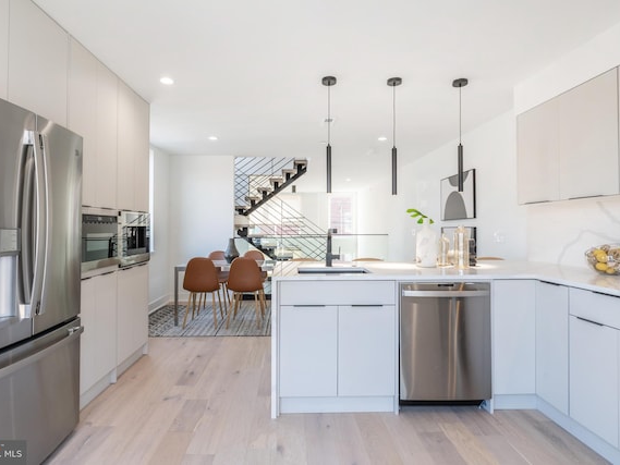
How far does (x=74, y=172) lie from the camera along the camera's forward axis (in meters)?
1.92

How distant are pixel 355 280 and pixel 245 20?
72.6 inches

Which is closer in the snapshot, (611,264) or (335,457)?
(335,457)

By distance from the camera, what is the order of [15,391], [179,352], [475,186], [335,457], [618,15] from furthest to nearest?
[475,186], [179,352], [618,15], [335,457], [15,391]

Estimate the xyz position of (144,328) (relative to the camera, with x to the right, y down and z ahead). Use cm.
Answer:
(-165, 96, 326)

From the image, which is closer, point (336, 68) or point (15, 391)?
point (15, 391)

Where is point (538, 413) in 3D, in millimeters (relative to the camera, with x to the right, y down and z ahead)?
(1577, 1249, 2346)

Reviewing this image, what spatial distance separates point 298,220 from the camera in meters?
11.7

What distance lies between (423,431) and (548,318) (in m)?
1.11

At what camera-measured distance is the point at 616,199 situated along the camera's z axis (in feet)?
7.97

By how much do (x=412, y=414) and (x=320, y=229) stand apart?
1025cm

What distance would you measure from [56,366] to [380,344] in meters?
1.94

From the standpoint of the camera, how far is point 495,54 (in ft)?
8.49

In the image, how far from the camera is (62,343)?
5.95ft

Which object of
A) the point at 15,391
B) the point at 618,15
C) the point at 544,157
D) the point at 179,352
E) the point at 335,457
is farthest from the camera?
the point at 179,352

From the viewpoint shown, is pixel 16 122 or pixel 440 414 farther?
pixel 440 414

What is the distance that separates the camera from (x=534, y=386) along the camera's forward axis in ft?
7.75

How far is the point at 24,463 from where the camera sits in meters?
1.52

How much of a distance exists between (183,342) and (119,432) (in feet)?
5.64

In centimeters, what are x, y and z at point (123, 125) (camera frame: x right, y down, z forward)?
(-165, -94, 289)

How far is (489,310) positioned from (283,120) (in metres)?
2.96

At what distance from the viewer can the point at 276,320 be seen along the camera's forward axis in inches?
89.0

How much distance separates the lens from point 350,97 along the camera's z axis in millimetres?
3335
